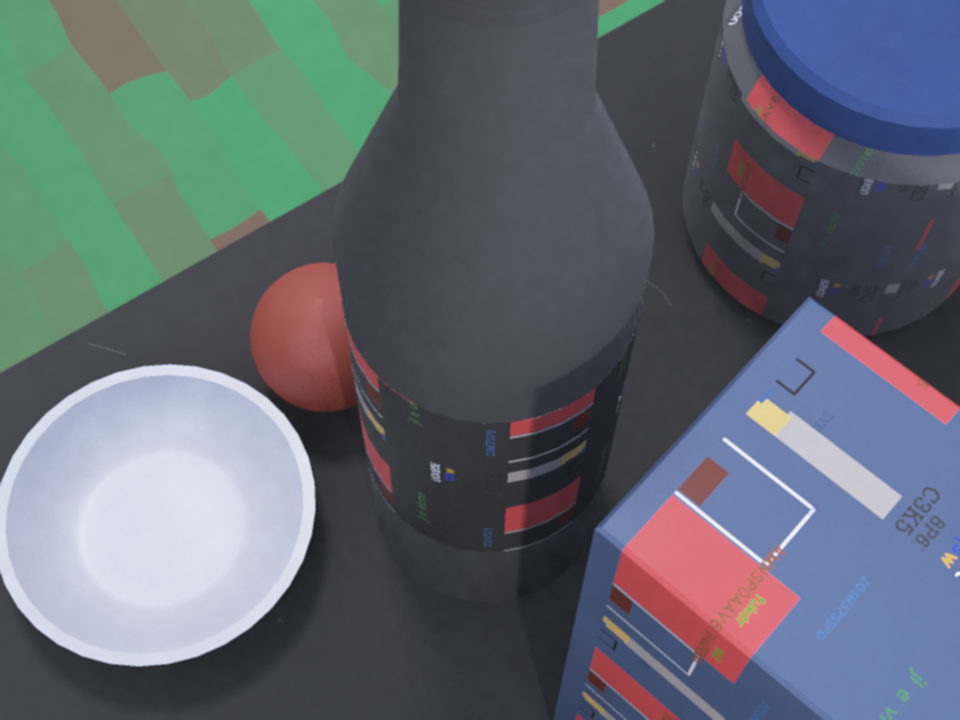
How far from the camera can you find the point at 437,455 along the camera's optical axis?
11.99 inches

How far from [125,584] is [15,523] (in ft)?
0.105

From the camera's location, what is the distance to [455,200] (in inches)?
9.43

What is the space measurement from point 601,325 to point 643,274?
1.4cm

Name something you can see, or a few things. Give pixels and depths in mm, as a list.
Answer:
- bowl (155, 515): 394 mm

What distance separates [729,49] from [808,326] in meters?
0.126

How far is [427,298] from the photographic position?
0.256 metres

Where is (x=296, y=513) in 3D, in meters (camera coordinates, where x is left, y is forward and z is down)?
(0.047, 0.384, 0.040)

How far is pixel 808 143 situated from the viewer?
35.0 cm

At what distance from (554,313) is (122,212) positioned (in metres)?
1.269

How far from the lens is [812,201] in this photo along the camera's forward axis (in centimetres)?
36.4

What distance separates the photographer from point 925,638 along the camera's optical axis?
0.768ft

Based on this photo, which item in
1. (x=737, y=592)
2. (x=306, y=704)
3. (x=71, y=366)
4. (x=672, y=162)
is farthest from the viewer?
(x=672, y=162)

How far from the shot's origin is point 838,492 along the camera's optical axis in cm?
24.5

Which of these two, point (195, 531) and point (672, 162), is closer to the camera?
point (195, 531)

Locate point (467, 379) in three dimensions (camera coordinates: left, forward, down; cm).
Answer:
(0.2, 26.9, 0.4)

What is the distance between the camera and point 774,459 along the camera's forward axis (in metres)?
0.248

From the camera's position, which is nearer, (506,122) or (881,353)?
(506,122)
